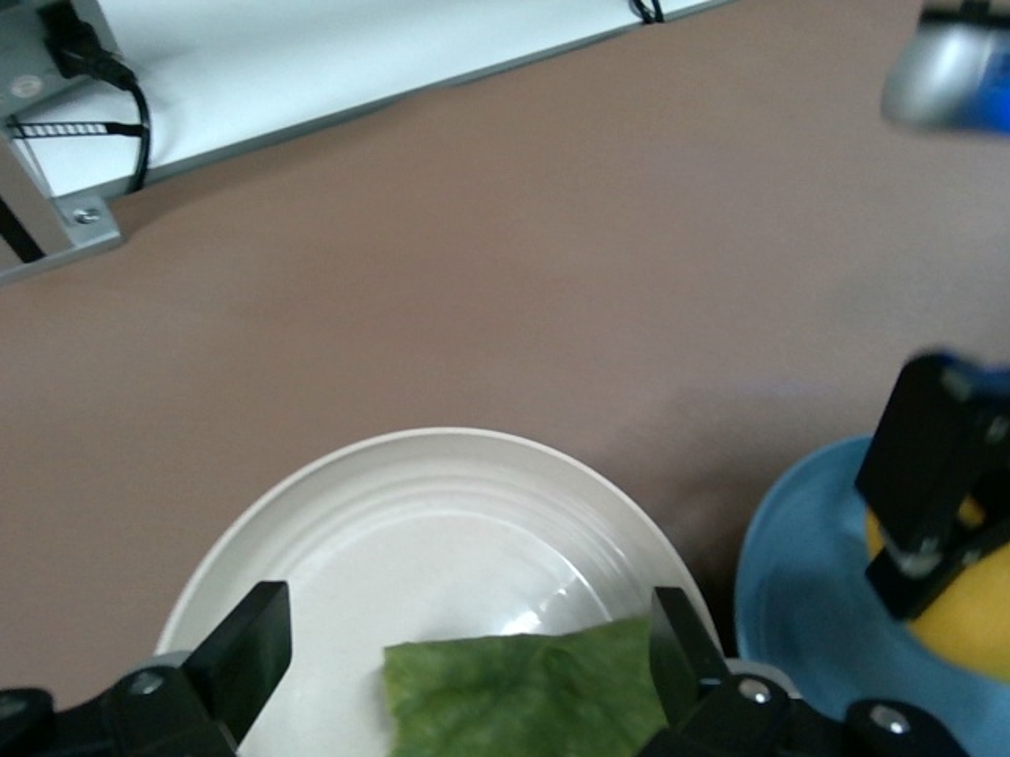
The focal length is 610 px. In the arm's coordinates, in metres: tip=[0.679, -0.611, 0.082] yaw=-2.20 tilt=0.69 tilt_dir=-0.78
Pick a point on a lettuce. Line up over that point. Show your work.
Lettuce: pixel (521, 696)
Spot straight below the gripper: (462, 656)
Error right in the picture ≈ 0.021 m
Error up in the picture ≈ -0.013 m
Picture right, in the arm's axes = (cos(yaw), sin(yaw)) = (cos(-2.20), sin(-2.20)) = (-0.589, -0.808)
Picture up, in the arm's axes = (-sin(yaw), cos(yaw)) = (0.808, -0.589)
Move = error right × picture right + error up × picture up = 0.021 × (-0.589, -0.808) + (-0.013) × (0.808, -0.589) = (-0.023, -0.009) m
New position = tip + move = (0.679, -0.611) + (-0.023, -0.009) = (0.656, -0.620) m
Distance to move = √((-0.023)² + (-0.009)²) = 0.025 m
Lined up to begin with (within 0.02 m)? 0.025 ≥ 0.02, so no
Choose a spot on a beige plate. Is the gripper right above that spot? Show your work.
Beige plate: pixel (396, 505)
Spot straight below the gripper: (462, 656)
Error right in the picture ≈ -0.028 m
Error up in the picture ≈ 0.062 m
Picture right, in the arm's axes = (cos(yaw), sin(yaw)) = (cos(-2.20), sin(-2.20)) = (-0.589, -0.808)
Picture up, in the arm's axes = (-sin(yaw), cos(yaw)) = (0.808, -0.589)
Move = error right × picture right + error up × picture up = -0.028 × (-0.589, -0.808) + 0.062 × (0.808, -0.589) = (0.067, -0.014) m
New position = tip + move = (0.679, -0.611) + (0.067, -0.014) = (0.746, -0.625) m
Distance to move = √(0.067² + (-0.014)²) = 0.068 m
Lined up (within 0.02 m)? 0.068 ≥ 0.02, so no
